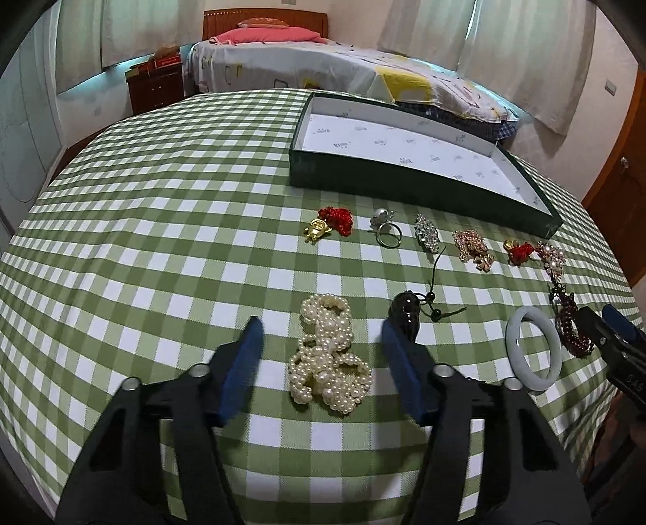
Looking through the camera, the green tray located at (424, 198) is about 20.4 centimetres away.
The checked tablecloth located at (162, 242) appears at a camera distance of 15.2 centimetres.
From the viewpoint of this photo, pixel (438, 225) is 20.0 centimetres away.
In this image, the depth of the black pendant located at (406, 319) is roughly 12.7 centimetres.
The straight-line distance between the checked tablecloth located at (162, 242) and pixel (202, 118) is 26.3 centimetres.
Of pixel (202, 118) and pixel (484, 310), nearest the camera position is pixel (484, 310).
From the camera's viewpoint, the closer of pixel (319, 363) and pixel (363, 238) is pixel (319, 363).
